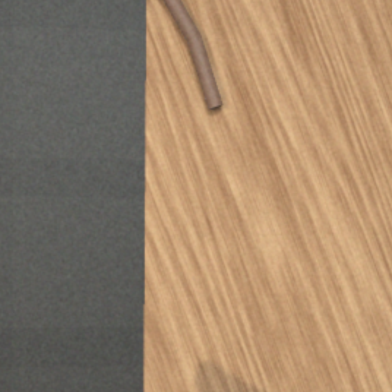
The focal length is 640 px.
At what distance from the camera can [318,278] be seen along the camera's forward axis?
0.724ft

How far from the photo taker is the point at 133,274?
0.210 metres

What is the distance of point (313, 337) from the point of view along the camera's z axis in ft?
0.720

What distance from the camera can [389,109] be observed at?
0.229 meters
